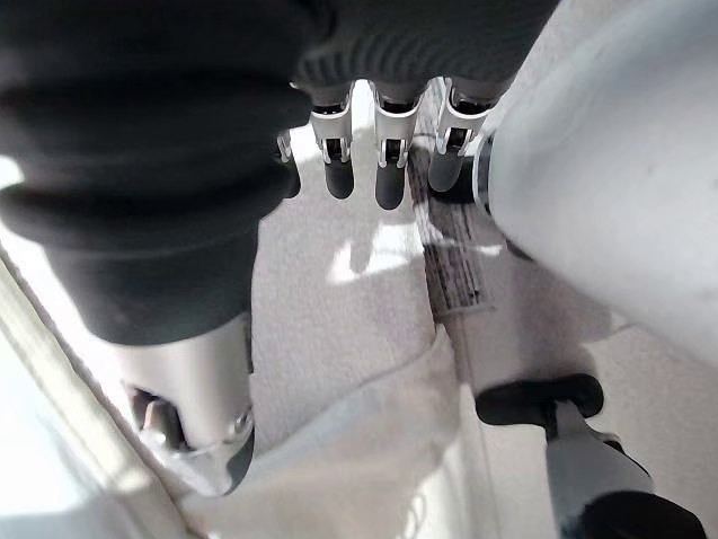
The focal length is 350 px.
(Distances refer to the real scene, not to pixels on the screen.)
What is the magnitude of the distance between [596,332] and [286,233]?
55.5 cm

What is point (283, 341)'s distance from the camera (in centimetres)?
32.8

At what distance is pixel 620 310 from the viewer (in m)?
0.15

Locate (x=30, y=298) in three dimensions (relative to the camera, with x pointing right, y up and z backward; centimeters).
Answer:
(-23.5, -2.1, -24.5)

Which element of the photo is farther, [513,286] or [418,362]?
[513,286]

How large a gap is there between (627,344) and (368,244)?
0.52 metres

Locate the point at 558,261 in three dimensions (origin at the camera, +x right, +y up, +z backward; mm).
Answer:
(92, 4, -171)

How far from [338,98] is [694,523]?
0.37 m

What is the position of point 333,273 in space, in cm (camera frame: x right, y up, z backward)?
(-2.5, -0.4, -34.1)

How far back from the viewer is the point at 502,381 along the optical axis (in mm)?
613

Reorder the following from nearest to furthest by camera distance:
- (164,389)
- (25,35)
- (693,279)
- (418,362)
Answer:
(25,35)
(164,389)
(693,279)
(418,362)

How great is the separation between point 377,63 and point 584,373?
2.197 feet

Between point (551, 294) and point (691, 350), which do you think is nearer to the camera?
point (691, 350)

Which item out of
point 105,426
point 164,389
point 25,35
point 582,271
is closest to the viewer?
point 25,35

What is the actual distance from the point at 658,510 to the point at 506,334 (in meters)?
0.35

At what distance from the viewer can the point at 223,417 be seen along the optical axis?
0.09m

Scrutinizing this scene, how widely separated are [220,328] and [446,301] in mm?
562

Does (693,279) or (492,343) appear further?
(492,343)

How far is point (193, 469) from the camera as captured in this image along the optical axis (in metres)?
0.09

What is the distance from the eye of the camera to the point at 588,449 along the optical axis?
384 mm

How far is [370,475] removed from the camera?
364 mm

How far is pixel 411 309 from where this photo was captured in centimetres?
39.7

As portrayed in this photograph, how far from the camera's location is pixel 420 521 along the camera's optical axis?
0.42m
